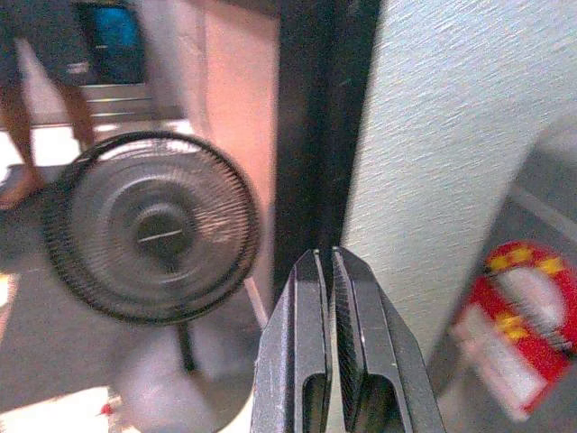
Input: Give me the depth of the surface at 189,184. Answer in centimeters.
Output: Approx. 57.0 centimeters
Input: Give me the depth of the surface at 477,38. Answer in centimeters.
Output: Approx. 27.9 centimeters
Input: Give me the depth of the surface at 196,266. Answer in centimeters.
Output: Approx. 59.1 centimeters
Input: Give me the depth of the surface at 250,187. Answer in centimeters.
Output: Approx. 59.9 centimeters
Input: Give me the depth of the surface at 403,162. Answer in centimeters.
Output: Approx. 32.3 centimeters
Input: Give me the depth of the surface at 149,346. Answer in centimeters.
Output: Approx. 86.2 centimeters
